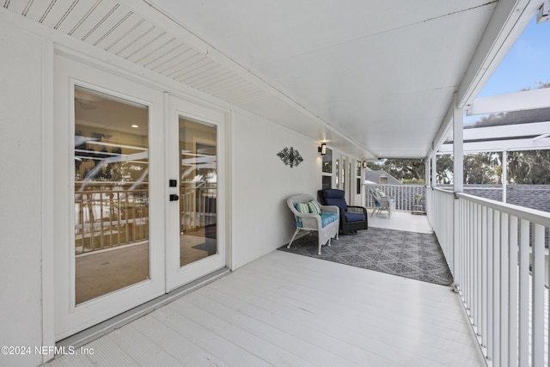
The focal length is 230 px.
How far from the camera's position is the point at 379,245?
13.7ft

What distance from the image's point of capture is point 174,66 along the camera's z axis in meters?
2.01

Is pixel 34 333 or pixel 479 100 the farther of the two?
pixel 479 100

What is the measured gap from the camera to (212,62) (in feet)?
6.28

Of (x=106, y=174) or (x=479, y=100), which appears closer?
(x=106, y=174)

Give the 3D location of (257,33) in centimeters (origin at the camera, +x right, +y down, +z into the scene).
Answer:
(-12, -106, 163)

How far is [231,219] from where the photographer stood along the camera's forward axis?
3006 millimetres

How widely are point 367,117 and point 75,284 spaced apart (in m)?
4.08

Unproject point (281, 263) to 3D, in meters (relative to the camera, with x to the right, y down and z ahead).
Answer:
(0.09, 1.15, 3.30)

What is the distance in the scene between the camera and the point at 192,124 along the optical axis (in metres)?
2.68

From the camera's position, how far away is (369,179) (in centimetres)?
1448

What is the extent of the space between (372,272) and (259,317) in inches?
67.2

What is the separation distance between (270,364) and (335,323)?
0.68 meters

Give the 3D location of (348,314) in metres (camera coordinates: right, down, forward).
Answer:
(0.65, 1.15, 2.03)

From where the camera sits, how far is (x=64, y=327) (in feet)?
5.42

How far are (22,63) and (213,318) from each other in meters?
2.19

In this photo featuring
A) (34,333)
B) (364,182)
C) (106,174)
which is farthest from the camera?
(364,182)

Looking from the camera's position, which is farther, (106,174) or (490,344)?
(106,174)

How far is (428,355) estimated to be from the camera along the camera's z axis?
5.07 feet

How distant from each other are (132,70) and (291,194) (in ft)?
10.4

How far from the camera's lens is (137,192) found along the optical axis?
2160 millimetres

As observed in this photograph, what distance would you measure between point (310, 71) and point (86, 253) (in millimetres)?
2508

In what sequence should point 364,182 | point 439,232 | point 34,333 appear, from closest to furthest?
point 34,333, point 439,232, point 364,182
